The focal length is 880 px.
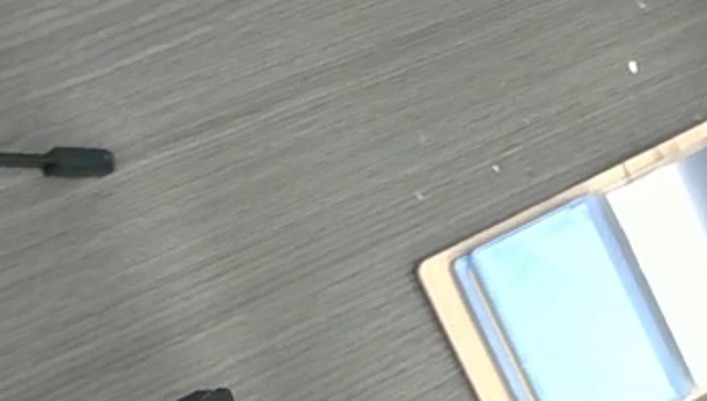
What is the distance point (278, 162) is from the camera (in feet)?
1.138

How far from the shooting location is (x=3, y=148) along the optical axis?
0.332m

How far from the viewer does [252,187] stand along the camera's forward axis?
13.52 inches

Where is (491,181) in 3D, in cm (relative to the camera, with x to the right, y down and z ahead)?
(5.7, -0.8, 35.9)

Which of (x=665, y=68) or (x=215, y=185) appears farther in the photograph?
(x=665, y=68)

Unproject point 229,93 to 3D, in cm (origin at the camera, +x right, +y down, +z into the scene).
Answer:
(-4.4, -3.9, 34.9)

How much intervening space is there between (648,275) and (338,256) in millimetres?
127

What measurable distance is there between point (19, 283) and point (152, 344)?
0.048 meters

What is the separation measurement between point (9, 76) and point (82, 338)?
0.095m

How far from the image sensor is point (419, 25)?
367 mm

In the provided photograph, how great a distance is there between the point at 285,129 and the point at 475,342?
0.359 ft

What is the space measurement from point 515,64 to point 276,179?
11.1cm

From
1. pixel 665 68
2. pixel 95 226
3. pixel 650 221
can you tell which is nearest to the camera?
pixel 95 226

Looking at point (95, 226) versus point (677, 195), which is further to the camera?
point (677, 195)

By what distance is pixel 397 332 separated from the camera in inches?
13.43

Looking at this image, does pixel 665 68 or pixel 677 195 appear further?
pixel 665 68

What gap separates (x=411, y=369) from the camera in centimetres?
33.9

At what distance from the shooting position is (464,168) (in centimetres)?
35.8

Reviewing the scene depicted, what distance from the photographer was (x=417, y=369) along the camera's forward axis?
339mm

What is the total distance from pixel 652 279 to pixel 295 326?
0.146 m

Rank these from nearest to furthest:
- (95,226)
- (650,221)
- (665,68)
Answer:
(95,226) < (650,221) < (665,68)

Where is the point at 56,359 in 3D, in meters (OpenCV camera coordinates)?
(-0.101, 0.056, 0.321)

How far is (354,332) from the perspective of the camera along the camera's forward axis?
1.110ft
